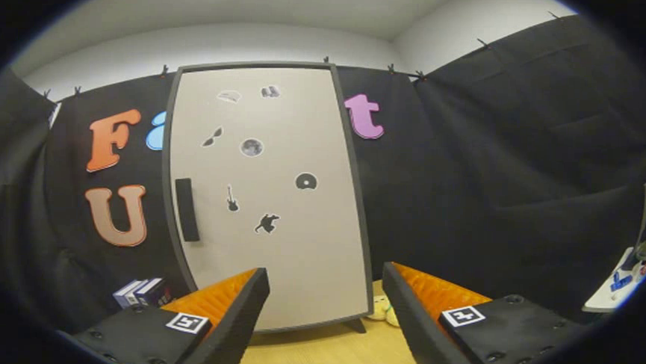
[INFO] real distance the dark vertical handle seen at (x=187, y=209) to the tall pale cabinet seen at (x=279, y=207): 7.9in.
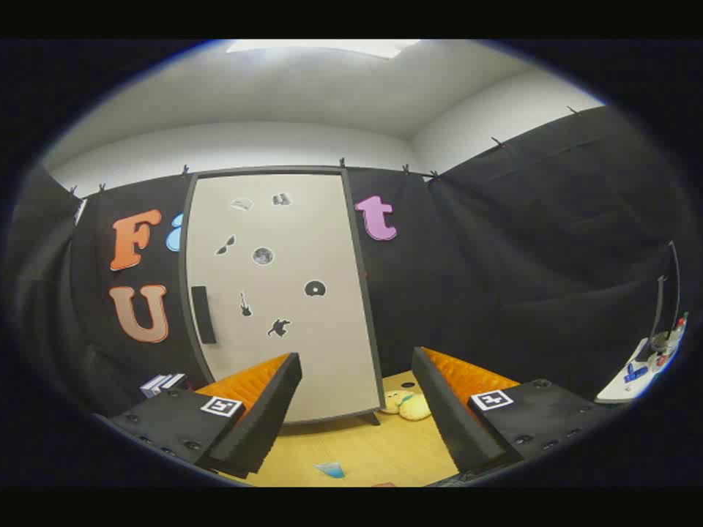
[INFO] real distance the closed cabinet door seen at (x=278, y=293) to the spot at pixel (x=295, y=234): 5.5in.
